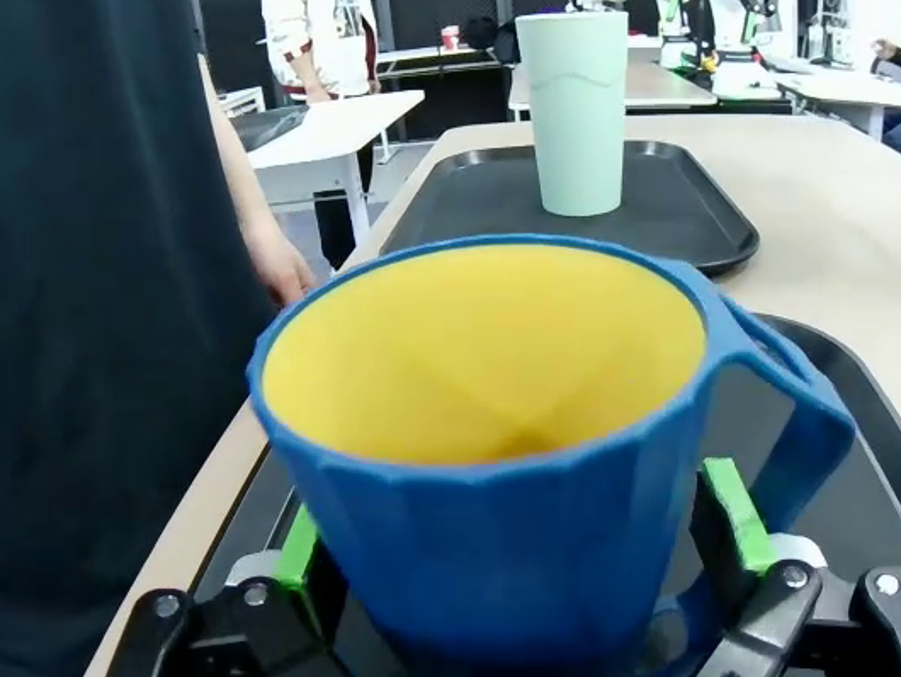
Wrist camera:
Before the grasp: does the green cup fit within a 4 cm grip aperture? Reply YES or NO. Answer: NO
